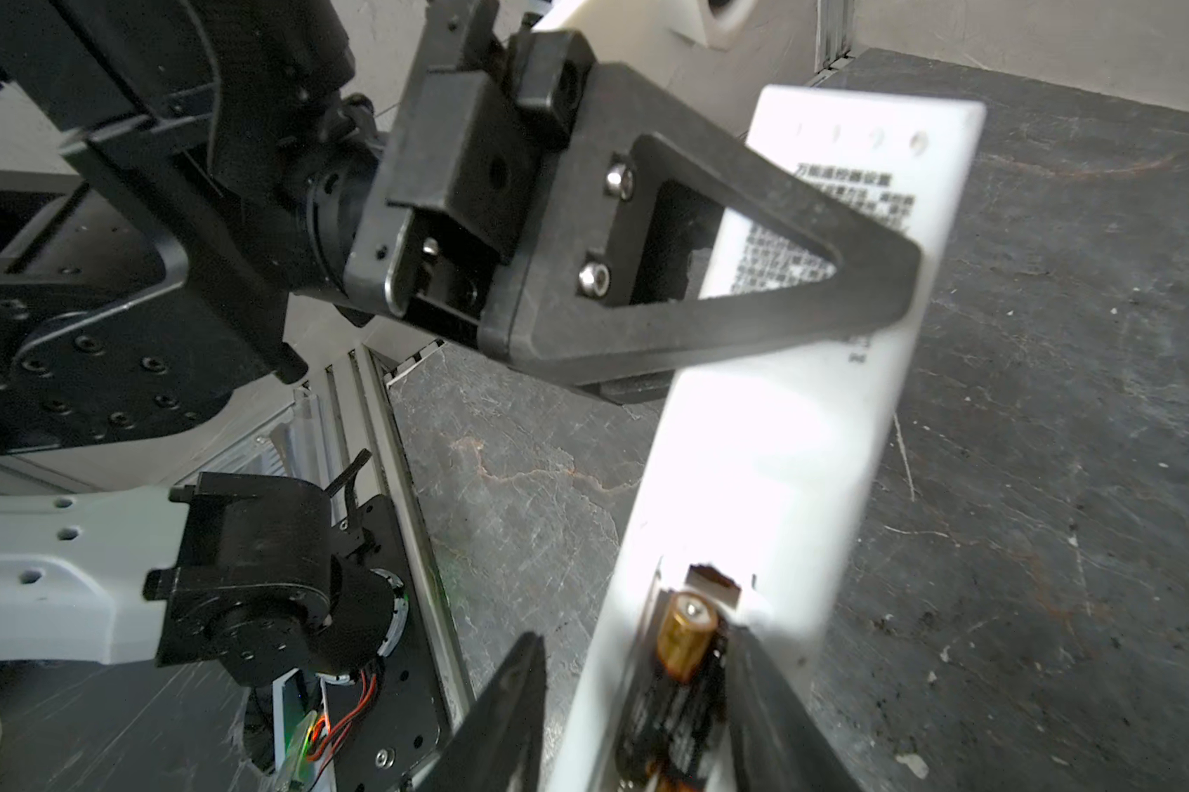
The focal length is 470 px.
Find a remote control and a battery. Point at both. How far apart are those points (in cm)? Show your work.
Remote control: at (782, 437), depth ~ 10.2 cm
Battery: at (679, 663), depth ~ 9.8 cm
Offset in the image plane ~ 4.9 cm
Depth offset = 10.2 - 9.8 = 0.4 cm
Straight-line distance = sqrt(offset in the image plane**2 + depth offset**2) = sqrt(4.9**2 + 0.4**2) = 4.9 cm
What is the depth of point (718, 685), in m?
0.10
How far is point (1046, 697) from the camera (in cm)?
22.6
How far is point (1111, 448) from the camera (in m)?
0.28
